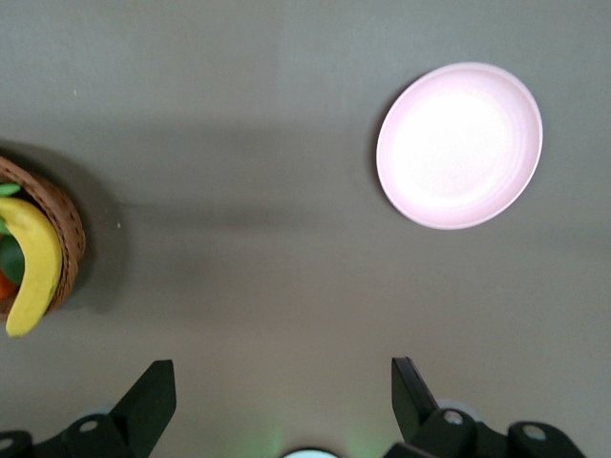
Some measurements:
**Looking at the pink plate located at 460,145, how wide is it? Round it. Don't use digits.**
twenty centimetres

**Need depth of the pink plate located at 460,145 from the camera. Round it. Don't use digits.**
forty-six centimetres

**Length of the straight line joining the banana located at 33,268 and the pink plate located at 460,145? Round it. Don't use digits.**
fifty-four centimetres

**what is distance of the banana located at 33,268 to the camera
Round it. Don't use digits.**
forty-four centimetres

